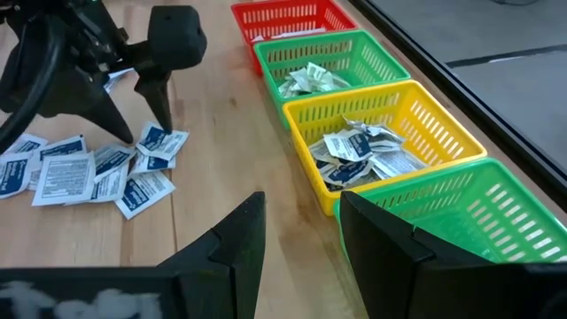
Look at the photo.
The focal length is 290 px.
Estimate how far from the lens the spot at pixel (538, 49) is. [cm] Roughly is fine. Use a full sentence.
The spot at pixel (538, 49) is at a depth of 217 centimetres.
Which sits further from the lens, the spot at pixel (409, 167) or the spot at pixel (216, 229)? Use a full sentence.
Of the pair the spot at pixel (216, 229) and the spot at pixel (409, 167), the one farther out is the spot at pixel (409, 167).
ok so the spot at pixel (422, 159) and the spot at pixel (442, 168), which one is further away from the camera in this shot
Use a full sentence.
Of the pair the spot at pixel (422, 159) and the spot at pixel (442, 168), the one farther out is the spot at pixel (422, 159).
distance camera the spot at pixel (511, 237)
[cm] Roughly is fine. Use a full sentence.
The spot at pixel (511, 237) is at a depth of 23 centimetres.
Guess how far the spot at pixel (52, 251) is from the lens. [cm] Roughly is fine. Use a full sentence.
The camera depth at the spot at pixel (52, 251) is 24 centimetres.
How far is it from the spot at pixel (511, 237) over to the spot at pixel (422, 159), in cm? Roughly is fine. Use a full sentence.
The vector from the spot at pixel (511, 237) to the spot at pixel (422, 159) has a length of 10 centimetres.
